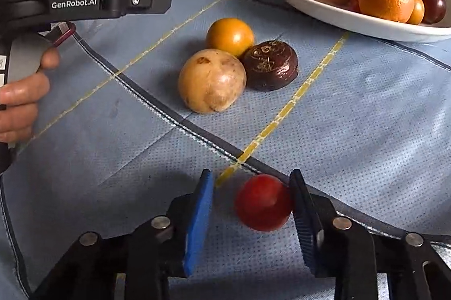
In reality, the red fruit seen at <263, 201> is twenty-six millimetres wide.
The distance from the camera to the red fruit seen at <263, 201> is one hundred five millimetres.
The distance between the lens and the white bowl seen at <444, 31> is one hundred forty-nine millimetres.
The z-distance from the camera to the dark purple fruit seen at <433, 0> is one hundred seventy-seven millimetres.
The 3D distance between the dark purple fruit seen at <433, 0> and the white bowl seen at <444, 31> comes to fifty-eight millimetres.
